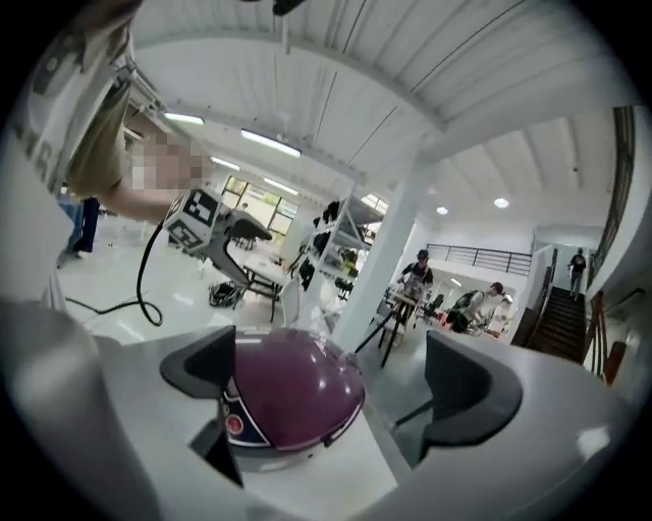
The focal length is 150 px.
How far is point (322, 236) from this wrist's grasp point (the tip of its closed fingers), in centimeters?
149.5

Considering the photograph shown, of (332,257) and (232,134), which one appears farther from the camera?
(232,134)

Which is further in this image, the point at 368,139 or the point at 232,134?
the point at 232,134

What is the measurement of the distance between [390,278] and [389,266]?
127 mm

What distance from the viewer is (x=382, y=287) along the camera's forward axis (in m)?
1.46

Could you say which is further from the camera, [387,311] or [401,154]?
[401,154]

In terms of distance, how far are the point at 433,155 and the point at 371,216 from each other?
1023 mm

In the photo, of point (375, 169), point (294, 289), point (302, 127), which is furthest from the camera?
point (375, 169)

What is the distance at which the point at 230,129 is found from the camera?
2.50m

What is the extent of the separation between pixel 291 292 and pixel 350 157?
8.166 ft

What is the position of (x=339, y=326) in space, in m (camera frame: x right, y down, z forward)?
(0.095, 0.729, 1.526)

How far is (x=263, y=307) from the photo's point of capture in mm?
2217

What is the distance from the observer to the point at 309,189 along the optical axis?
4.38 meters

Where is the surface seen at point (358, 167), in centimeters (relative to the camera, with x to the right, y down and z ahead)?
(51.8, -169.8, 263.0)

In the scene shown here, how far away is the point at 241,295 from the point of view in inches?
84.02

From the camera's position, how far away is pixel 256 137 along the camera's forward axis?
2068 millimetres

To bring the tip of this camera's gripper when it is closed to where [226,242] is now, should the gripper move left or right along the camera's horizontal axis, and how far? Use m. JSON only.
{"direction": "left", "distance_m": 0.180}

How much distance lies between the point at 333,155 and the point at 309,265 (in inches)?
83.77

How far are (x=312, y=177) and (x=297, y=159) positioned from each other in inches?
31.55

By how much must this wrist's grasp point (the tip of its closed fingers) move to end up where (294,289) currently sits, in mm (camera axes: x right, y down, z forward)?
(-279, 208, 1084)

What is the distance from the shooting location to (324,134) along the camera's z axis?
2056 millimetres

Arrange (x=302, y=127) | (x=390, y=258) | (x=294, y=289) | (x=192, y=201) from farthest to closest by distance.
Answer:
1. (x=302, y=127)
2. (x=390, y=258)
3. (x=294, y=289)
4. (x=192, y=201)

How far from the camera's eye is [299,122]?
1.91m

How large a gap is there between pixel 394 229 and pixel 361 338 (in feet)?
3.82

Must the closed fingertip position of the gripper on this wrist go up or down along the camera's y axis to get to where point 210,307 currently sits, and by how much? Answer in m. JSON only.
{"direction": "down", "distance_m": 0.586}

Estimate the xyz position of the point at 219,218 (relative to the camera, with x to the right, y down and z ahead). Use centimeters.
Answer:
(-19.4, -6.8, 22.8)

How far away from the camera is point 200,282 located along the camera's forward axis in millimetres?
1924
